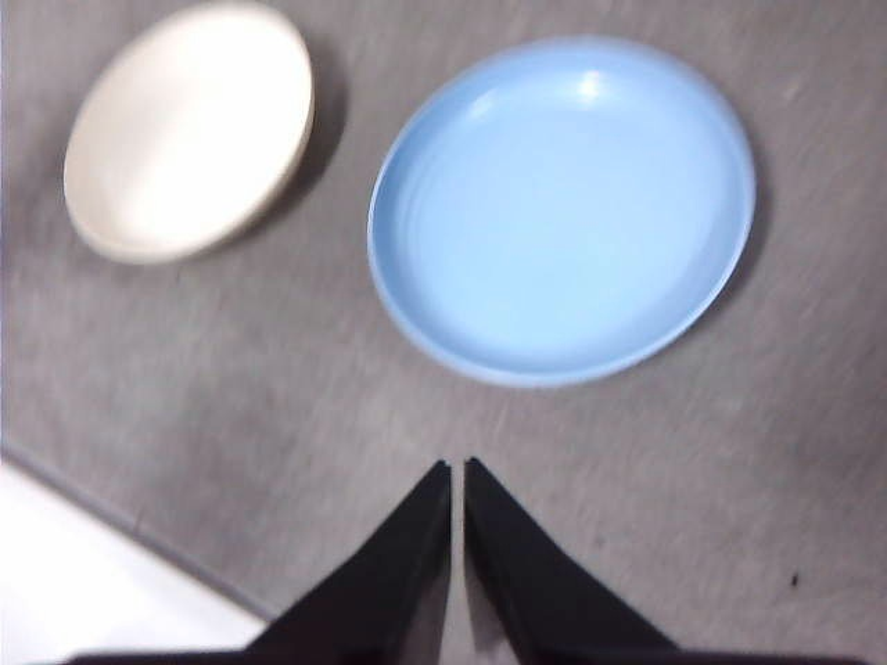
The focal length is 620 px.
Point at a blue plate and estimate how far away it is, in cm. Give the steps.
Location: (561, 208)
Edges: (373, 274), (748, 149)
Span in pixels = √((748 - 373)² + (274 - 149)²) = 395 px
Real span ≈ 20.1 cm
Depth = focal length · real span / span in pixels = 620 · 20.1 / 395 = 31.5 cm
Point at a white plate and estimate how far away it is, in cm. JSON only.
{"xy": [189, 135], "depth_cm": 45.3}
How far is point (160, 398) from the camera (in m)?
0.394
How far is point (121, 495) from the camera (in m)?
0.380
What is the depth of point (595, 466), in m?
0.304
